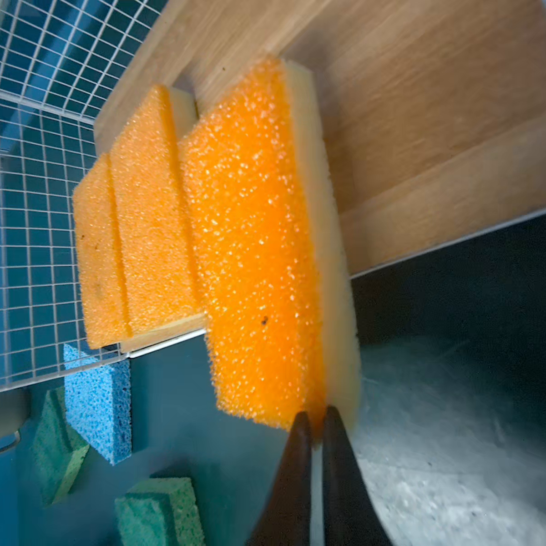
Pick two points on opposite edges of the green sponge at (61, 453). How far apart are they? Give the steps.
Real span ~ 11.1 cm
Edge pixels: (48, 390), (69, 491)
Apparent span = sqrt((69 - 48)**2 + (491 - 390)**2) = 103 px
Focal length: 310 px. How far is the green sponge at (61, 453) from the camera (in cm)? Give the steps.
Depth = focal length * real span / apparent span = 310 * 11.1 / 103 = 33.4 cm
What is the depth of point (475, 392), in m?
0.100
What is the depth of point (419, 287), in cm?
11.0
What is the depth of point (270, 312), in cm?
10.5
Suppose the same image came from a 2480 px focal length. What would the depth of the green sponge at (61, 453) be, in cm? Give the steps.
Depth = focal length * real span / apparent span = 2480 * 11.1 / 103 = 267.3 cm
